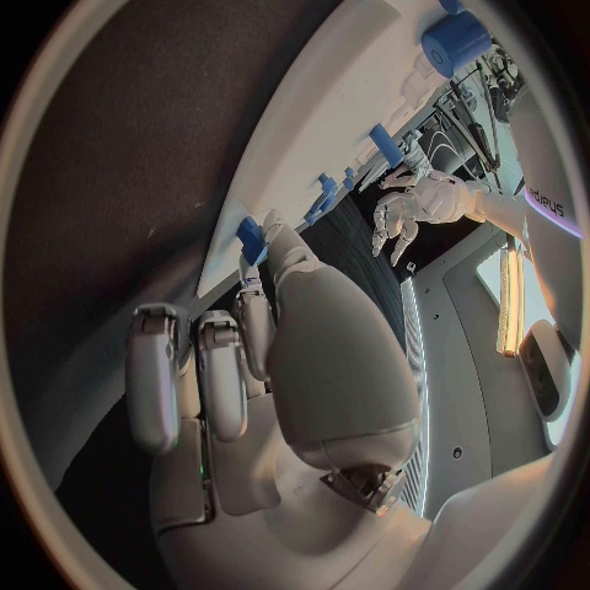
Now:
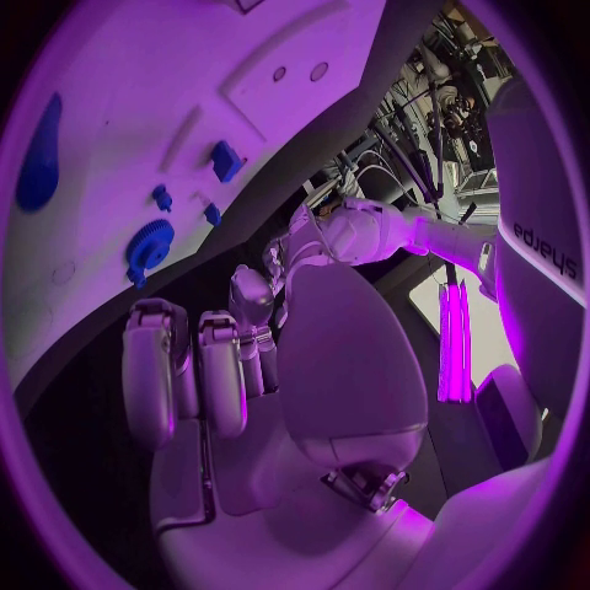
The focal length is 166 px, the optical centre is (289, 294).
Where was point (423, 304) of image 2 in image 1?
[489, 278]
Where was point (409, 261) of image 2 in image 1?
[477, 232]
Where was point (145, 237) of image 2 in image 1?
[325, 198]
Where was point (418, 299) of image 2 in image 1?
[485, 272]
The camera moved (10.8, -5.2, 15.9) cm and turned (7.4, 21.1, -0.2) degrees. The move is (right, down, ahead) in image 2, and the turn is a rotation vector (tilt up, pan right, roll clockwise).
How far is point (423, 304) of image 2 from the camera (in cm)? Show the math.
Match in image 1: (489, 278)
Lens distortion: too large to triangulate
Depth: about 170.9 cm
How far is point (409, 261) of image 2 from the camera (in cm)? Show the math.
Match in image 1: (477, 232)
Lens distortion: too large to triangulate
Depth: about 245.2 cm
